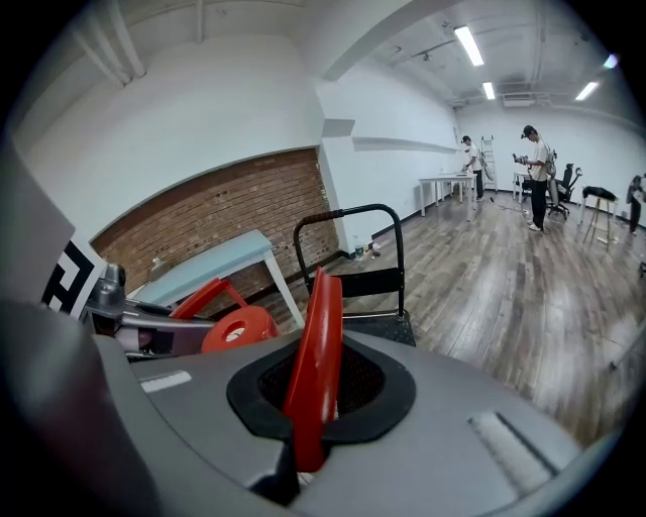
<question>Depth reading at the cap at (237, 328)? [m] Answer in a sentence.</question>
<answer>The cap at (237, 328) lies at roughly 0.14 m from the camera.</answer>
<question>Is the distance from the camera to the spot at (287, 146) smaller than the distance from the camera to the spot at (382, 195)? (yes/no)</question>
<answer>Yes</answer>
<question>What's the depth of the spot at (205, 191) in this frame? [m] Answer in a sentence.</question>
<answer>The z-distance from the camera to the spot at (205, 191) is 1.09 m.</answer>
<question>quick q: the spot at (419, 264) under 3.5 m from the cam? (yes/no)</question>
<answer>Yes</answer>
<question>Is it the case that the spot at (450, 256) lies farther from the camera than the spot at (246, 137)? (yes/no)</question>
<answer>Yes</answer>
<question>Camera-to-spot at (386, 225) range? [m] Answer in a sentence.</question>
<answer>Relative to the camera, the spot at (386, 225) sits at a depth of 2.36 m.</answer>
